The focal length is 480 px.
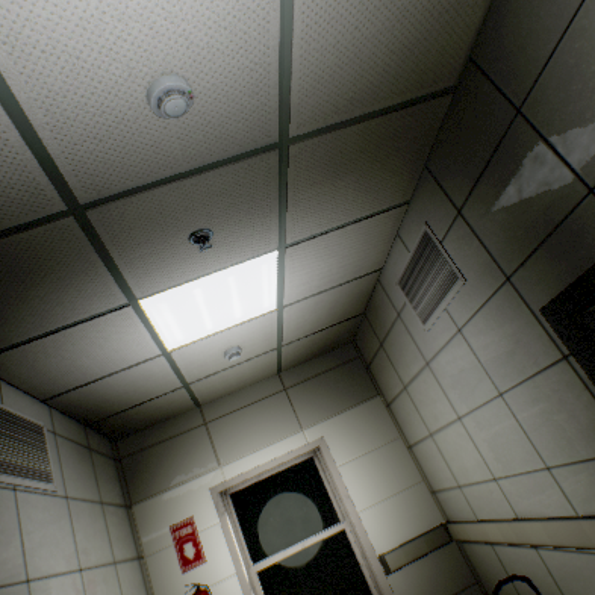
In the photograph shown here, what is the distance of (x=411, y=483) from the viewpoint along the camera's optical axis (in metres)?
5.50

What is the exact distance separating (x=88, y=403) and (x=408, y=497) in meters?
3.45

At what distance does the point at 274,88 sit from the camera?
6.41ft

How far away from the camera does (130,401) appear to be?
4559mm

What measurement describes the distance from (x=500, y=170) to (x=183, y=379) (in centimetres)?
338

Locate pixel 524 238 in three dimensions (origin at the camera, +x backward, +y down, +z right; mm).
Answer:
(-2506, -311, 1152)

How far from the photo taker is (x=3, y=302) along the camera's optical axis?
2431 millimetres

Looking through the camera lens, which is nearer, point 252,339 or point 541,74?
point 541,74

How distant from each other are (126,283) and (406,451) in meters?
4.01

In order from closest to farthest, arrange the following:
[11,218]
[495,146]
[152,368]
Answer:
[11,218] < [495,146] < [152,368]

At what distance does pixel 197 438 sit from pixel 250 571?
142 centimetres

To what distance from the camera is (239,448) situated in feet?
18.2

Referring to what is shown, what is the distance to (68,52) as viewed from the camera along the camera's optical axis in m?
1.45

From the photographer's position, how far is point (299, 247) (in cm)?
329

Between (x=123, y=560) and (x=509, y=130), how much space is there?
4.54 m

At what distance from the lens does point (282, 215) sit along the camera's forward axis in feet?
9.42

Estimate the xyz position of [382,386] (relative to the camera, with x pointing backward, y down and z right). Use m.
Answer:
(-5.68, 0.99, 0.96)

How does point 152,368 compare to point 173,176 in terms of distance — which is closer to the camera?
point 173,176

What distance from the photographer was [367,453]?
5608 mm

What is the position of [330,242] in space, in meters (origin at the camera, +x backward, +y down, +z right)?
(-3.44, -0.40, 0.23)

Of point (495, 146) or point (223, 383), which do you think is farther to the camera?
point (223, 383)

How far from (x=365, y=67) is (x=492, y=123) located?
746 mm

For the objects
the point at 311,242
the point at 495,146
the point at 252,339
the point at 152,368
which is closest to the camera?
the point at 495,146
